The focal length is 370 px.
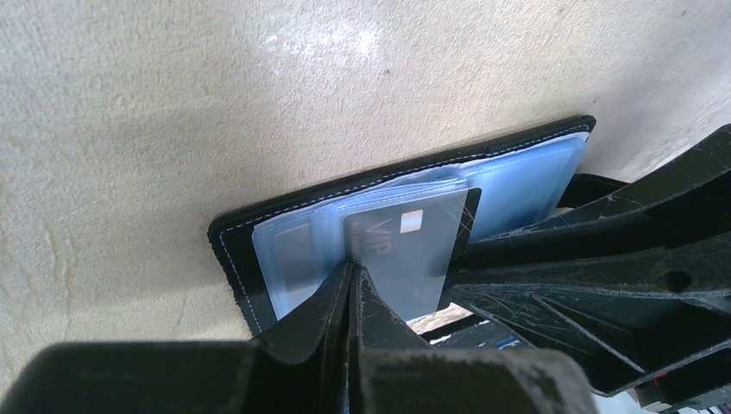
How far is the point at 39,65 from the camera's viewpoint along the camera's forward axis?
7.0 cm

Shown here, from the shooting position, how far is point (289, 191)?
0.388 ft

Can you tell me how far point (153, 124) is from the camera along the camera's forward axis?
0.09 metres

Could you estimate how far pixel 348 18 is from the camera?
0.294 feet

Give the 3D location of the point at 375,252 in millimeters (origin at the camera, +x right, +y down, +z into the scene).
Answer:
(2, 17, 147)

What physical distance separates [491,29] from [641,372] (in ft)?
0.45

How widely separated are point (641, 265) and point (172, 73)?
15.2 centimetres

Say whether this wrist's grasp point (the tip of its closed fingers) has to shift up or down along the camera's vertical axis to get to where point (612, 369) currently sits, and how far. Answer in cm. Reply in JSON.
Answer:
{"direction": "down", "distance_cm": 4.1}

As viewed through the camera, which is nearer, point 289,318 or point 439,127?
point 289,318

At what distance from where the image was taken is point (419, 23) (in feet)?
0.32

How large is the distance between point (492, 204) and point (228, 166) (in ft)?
0.35

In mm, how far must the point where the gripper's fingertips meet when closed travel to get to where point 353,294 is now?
41

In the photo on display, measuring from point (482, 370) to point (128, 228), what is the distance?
0.345 feet

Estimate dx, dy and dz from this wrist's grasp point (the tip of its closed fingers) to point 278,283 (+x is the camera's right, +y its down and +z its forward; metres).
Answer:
(-0.026, 0.003, -0.012)

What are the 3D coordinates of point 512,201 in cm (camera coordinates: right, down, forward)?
(6.2, -0.4, 16.3)

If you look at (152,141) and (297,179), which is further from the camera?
(297,179)

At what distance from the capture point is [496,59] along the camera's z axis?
11.8 cm

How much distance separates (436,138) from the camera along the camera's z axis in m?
0.13

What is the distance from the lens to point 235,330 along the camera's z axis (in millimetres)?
157

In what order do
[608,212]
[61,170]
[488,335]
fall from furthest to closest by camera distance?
[488,335], [608,212], [61,170]

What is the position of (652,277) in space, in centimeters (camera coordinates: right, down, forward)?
(9.3, 2.2, 12.2)

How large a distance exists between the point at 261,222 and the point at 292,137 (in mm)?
29

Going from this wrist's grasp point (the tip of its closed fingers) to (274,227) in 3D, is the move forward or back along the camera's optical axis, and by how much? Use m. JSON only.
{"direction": "back", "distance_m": 0.030}

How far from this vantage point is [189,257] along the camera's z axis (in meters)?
0.12

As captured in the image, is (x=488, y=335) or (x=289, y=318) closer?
(x=289, y=318)

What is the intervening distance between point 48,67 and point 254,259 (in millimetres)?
72

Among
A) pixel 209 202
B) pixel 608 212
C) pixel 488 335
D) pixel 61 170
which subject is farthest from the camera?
pixel 488 335
